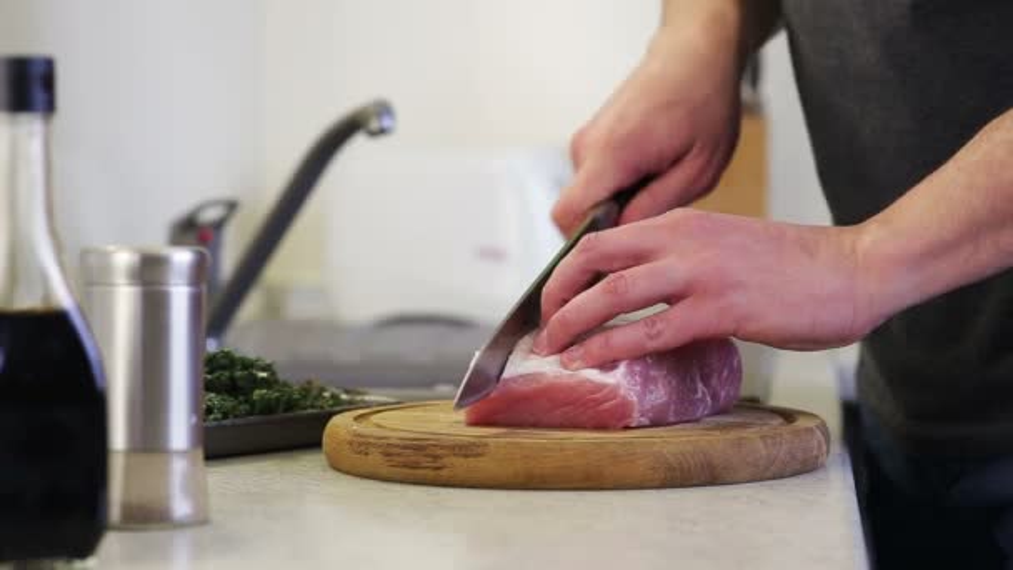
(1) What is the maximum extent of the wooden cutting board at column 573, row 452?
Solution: approx. 0.28 metres
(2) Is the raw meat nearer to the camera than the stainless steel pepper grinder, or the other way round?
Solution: the stainless steel pepper grinder
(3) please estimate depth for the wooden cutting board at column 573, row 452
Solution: approx. 1.24 metres
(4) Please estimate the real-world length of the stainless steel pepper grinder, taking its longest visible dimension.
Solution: approx. 0.13 metres
